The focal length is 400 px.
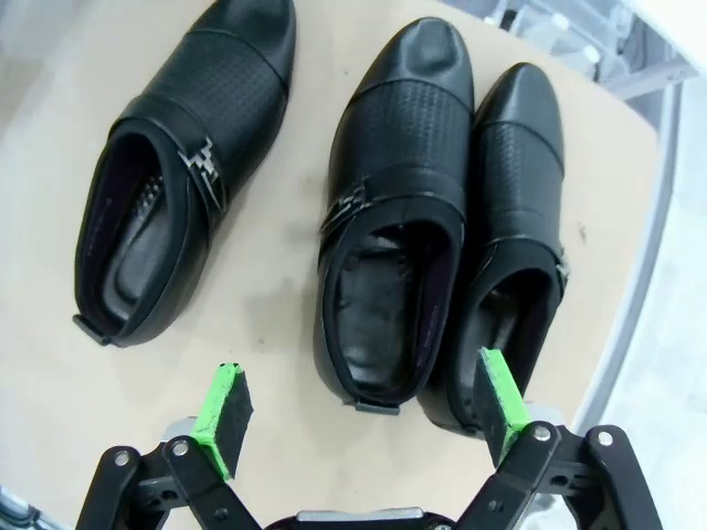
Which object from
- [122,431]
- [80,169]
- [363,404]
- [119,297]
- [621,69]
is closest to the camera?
[363,404]

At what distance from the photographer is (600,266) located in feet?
1.029

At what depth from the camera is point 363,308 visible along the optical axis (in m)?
0.265

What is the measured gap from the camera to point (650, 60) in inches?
45.71

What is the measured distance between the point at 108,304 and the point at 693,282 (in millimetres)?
1566

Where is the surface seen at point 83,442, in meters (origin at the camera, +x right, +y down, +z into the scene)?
(-0.250, 0.153, 0.286)

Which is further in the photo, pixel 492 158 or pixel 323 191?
pixel 323 191

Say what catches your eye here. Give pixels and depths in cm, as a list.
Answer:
- bench [277, 299]: 29.0 cm

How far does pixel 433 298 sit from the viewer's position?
0.736 ft

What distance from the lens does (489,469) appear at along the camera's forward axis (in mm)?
325

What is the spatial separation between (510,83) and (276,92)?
0.554 feet

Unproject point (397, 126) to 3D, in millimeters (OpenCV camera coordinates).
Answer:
(26, -90, 229)

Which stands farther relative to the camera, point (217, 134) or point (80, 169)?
point (80, 169)

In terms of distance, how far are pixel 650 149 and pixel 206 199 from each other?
39.3 centimetres

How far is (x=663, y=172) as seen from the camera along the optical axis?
1.257 metres

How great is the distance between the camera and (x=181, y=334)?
0.936 feet

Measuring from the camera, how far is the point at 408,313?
263 millimetres

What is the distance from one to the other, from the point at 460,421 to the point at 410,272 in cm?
10.3
